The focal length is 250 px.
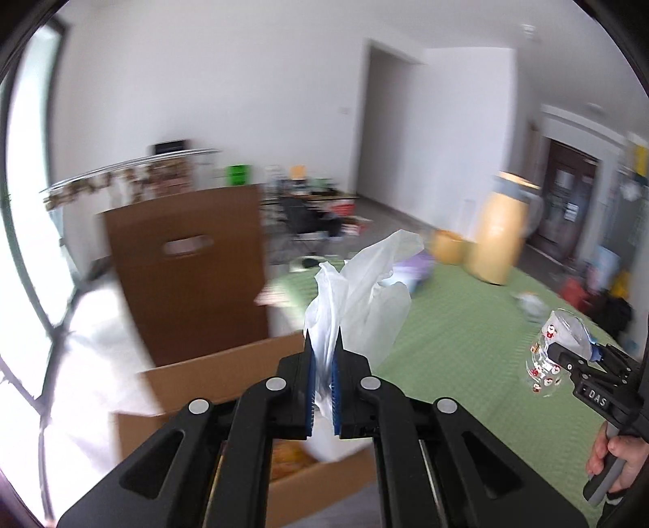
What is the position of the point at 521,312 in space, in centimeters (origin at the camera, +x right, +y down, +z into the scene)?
(50.7, 10.0, 48.1)

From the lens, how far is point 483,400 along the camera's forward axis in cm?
28.3

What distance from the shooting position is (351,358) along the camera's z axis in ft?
0.31

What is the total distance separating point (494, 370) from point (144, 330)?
2.366ft

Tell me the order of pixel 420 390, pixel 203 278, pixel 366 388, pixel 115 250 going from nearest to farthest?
pixel 366 388, pixel 420 390, pixel 115 250, pixel 203 278

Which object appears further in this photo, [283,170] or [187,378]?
[283,170]

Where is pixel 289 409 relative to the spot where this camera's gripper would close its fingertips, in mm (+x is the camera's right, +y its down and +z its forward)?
(-10, 8, -60)

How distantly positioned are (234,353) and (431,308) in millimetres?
383

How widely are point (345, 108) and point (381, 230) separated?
1.53 m

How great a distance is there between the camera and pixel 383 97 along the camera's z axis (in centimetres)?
315.2

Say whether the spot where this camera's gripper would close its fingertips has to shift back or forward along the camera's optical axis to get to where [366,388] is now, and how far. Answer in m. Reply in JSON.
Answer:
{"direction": "back", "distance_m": 0.055}

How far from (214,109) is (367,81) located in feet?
9.68

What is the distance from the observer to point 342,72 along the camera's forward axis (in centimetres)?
205.2

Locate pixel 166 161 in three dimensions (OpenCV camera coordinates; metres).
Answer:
(-1.066, -0.763, 1.347)

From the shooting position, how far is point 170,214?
459mm

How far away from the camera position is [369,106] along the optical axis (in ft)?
11.30

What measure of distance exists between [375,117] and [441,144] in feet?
4.36

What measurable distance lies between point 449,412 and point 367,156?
433.1 cm

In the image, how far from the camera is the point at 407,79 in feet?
8.84

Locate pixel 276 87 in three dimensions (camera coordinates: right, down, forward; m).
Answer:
(-0.427, -1.739, 1.842)

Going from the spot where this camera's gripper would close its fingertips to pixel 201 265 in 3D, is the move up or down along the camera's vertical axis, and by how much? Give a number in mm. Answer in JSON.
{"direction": "up", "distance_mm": 51}

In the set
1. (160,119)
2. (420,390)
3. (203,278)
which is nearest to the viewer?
(420,390)

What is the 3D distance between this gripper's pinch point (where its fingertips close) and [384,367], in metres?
0.26

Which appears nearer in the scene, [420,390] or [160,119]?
[420,390]

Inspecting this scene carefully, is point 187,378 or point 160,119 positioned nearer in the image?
point 187,378

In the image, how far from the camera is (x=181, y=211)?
47.2cm

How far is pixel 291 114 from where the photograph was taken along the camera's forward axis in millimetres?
2074
